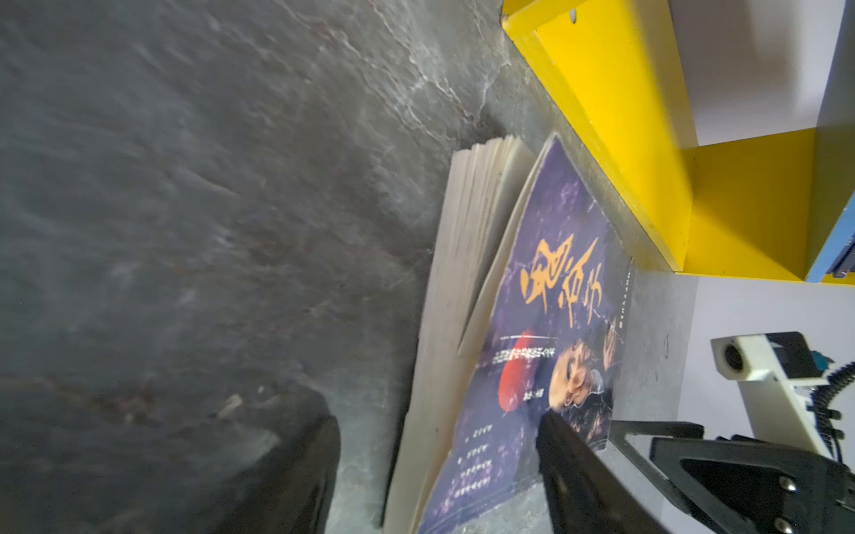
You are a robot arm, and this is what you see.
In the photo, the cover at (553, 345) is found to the right of the gripper.
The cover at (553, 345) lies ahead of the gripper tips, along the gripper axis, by 6.1 cm.
